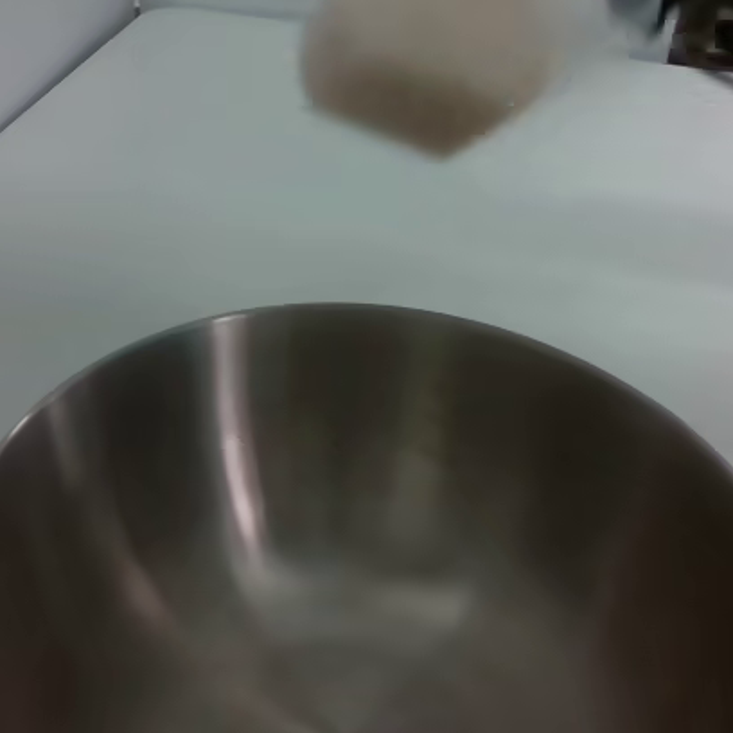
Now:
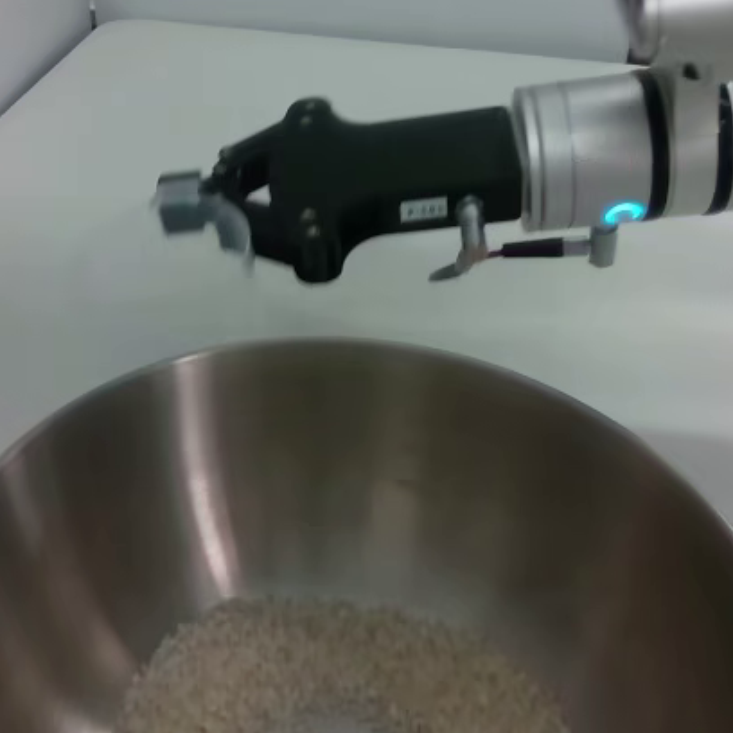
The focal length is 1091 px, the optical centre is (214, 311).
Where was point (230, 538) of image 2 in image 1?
[259, 496]
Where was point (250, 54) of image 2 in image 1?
[287, 50]
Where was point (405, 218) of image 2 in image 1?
moved
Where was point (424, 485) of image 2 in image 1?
[449, 453]
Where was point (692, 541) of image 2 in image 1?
[711, 505]
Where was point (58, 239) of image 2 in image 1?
[95, 217]
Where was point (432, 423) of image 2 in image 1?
[459, 391]
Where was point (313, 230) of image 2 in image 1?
moved
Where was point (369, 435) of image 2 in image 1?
[397, 402]
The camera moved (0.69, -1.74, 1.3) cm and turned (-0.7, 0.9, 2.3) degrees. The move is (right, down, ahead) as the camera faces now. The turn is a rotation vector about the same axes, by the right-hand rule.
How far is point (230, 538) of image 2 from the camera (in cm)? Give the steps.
Same point in image 1: (259, 496)
Lens distortion: small
With the camera's turn undone = (259, 496) rotated by (0.7, -0.9, -2.3) degrees = (249, 481)
Parallax in y = 481 - 538 = -57 px
Pixels from centre = 481 - 311 = 170 px
Depth = (focal length * move down - pixels from centre * move ahead) / parallax = (1091 * (-1.74) - 170 * 1.3) / (-57) = (-1898.34 - 221) / (-57) = -2119.34 / (-57) = 37.2 cm
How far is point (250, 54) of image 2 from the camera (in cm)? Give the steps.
Same point in image 1: (287, 50)
Lens distortion: small
With the camera's turn undone = (287, 50) rotated by (0.7, -0.9, -2.3) degrees = (259, 34)
Parallax in y = 34 - 54 = -20 px
Pixels from centre = 34 - 311 = -277 px
Depth = (focal length * move down - pixels from centre * move ahead) / parallax = (1091 * (-1.74) - (-277) * 1.3) / (-20) = (-1898.34 - (-360.1)) / (-20) = -1538.24 / (-20) = 76.9 cm
